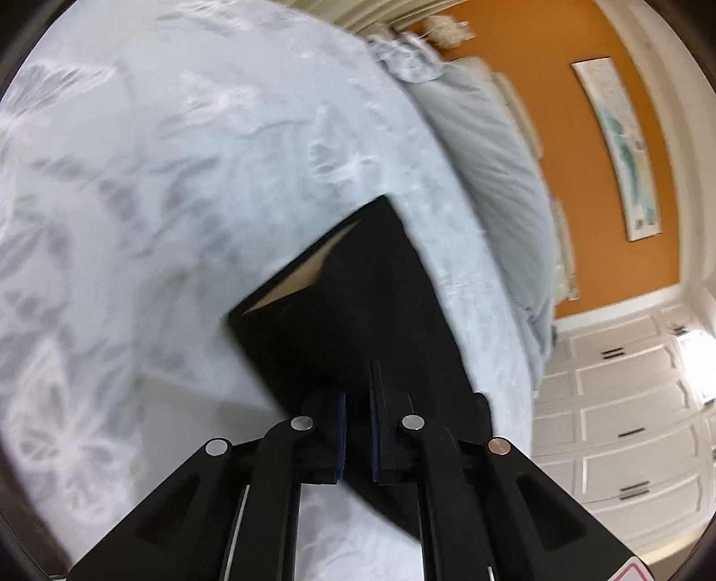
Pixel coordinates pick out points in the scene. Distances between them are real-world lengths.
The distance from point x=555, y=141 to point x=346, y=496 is 2.178 m.
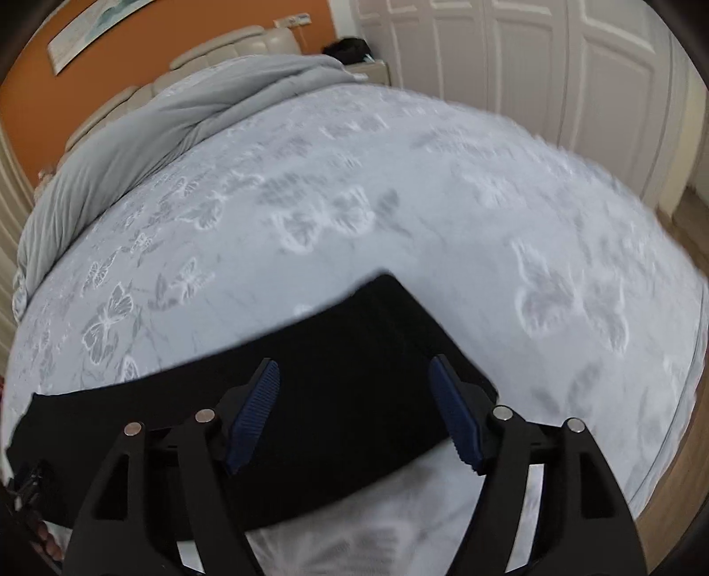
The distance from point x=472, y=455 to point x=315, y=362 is 0.138 m.
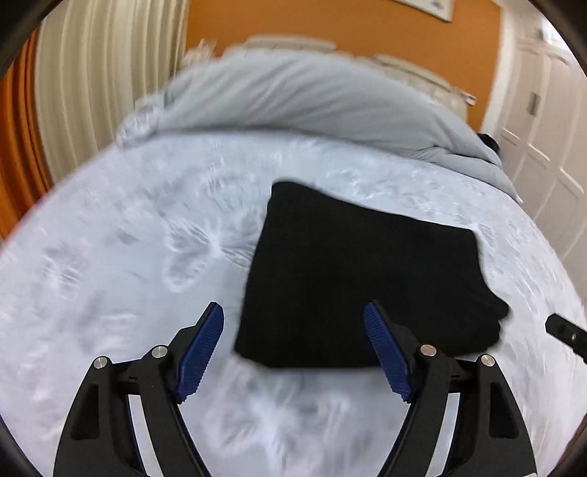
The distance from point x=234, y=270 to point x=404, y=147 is 0.681 m.
